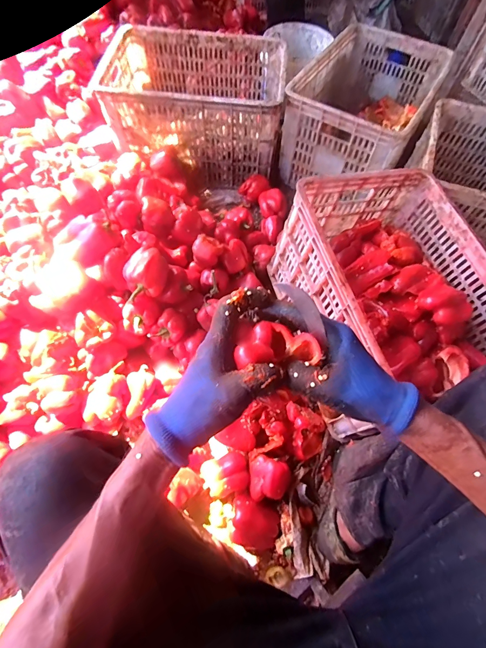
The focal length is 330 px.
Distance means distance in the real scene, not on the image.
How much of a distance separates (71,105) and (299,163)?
823 millimetres

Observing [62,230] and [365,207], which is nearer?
[62,230]

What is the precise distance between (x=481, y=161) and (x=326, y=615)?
1.26 metres

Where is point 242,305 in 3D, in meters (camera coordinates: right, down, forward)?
(0.000, -0.018, 0.328)

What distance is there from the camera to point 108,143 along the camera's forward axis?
1049 millimetres

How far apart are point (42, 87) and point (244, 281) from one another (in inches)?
40.61

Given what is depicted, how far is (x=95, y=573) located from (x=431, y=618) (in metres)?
0.34

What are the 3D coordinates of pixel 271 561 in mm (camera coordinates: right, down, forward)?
(57, 479, 670)

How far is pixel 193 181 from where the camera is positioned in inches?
44.55

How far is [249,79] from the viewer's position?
1177 millimetres

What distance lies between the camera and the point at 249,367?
293 mm

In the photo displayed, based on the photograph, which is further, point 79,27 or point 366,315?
point 79,27

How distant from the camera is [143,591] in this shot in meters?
0.32

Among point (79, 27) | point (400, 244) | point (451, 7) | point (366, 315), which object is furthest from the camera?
point (451, 7)

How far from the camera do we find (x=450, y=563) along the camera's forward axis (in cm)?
34.5

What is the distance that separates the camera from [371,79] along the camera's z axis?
49.31 inches

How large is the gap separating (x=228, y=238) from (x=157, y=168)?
33.4cm

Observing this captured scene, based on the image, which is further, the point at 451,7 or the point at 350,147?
the point at 451,7

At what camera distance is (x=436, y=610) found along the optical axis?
0.34m

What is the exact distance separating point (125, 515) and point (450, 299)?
63.8cm

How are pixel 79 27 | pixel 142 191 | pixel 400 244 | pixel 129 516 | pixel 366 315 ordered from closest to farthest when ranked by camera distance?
pixel 129 516 < pixel 366 315 < pixel 400 244 < pixel 142 191 < pixel 79 27

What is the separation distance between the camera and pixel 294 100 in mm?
922

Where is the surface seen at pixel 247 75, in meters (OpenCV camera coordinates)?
(0.016, -0.871, 1.166)
